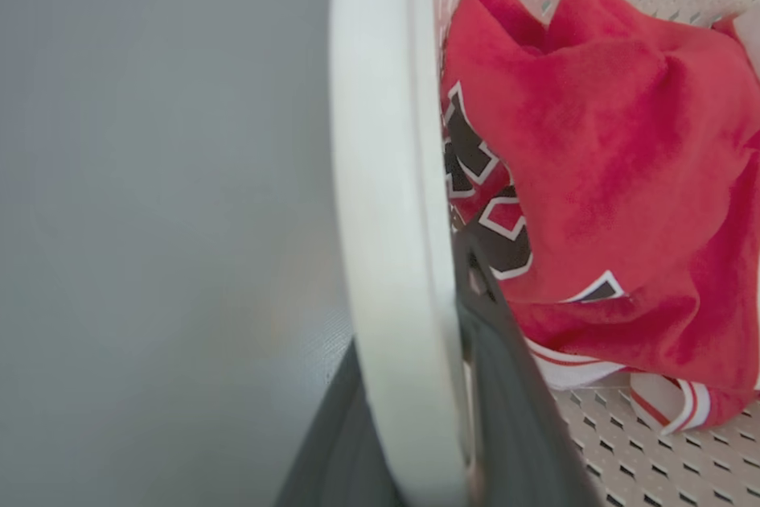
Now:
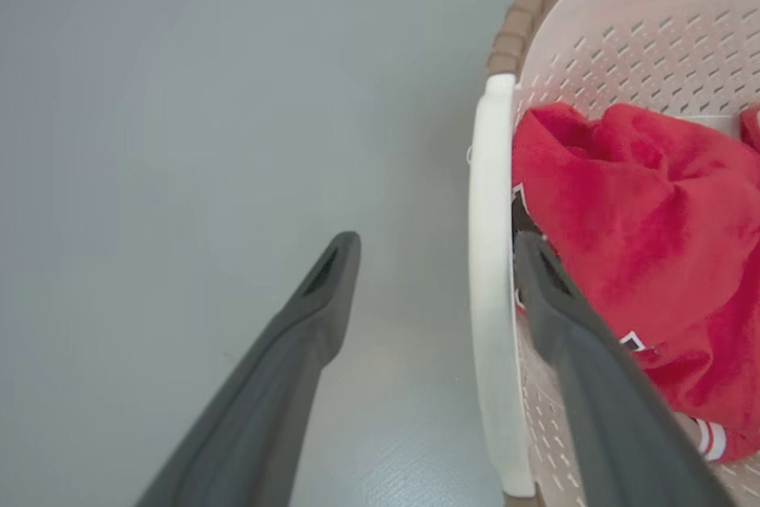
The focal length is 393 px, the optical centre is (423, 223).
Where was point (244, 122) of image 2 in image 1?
out of view
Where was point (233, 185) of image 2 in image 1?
out of view
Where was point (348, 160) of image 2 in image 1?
out of view
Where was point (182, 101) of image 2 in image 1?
out of view
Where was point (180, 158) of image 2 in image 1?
out of view
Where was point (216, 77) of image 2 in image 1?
out of view
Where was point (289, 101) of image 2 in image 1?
out of view
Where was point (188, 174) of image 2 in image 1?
out of view
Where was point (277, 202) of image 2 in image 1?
out of view
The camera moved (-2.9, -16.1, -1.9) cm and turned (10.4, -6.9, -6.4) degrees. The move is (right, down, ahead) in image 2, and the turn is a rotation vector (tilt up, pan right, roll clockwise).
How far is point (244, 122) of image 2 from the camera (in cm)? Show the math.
In image 1: out of view, so can't triangulate
Depth by eye ≈ 23.9 cm
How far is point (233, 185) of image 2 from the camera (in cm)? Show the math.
In image 1: out of view, so can't triangulate
Depth by eye ≈ 23.7 cm
